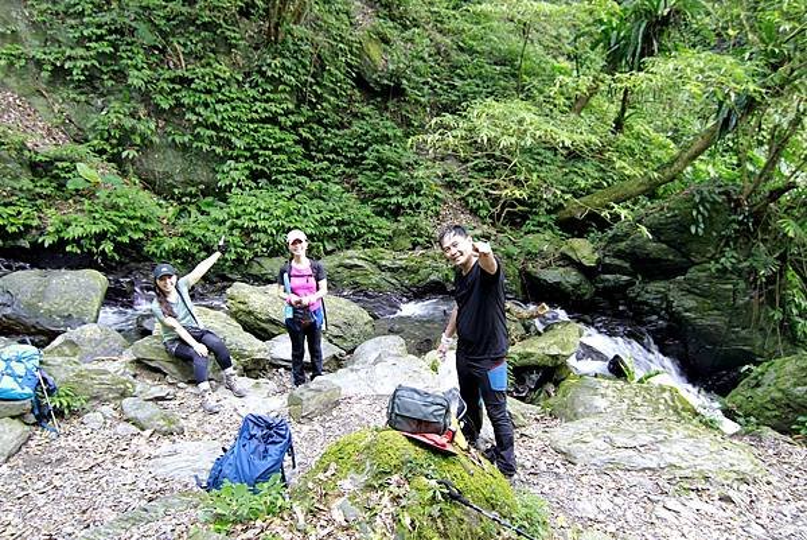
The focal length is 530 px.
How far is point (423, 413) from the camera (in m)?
2.988
